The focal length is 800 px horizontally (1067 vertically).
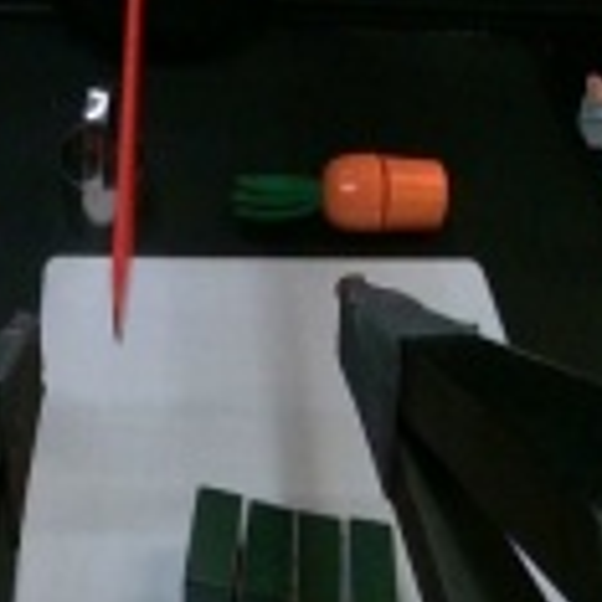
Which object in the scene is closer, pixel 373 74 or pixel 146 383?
pixel 146 383

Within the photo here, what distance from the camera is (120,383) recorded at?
403 mm

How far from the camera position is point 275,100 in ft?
1.776

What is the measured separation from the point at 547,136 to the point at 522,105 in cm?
2.7

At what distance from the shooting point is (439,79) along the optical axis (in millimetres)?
587

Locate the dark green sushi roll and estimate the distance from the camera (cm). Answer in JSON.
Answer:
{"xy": [301, 573], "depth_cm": 32.3}

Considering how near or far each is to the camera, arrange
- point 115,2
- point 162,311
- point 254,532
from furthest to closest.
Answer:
point 115,2
point 162,311
point 254,532

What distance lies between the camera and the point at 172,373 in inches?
16.23

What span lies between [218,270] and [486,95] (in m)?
0.243

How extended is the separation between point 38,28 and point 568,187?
377 millimetres

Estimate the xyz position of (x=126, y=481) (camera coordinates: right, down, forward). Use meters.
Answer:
(-0.084, 0.064, 0.376)

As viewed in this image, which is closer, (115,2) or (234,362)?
(234,362)

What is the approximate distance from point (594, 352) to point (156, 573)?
26.6cm

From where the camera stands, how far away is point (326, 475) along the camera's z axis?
15.57 inches

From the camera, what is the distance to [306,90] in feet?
1.811

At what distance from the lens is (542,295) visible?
491 mm

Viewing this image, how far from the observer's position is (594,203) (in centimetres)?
54.2

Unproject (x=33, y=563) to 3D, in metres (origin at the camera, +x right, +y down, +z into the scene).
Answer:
(-0.120, 0.088, 0.348)
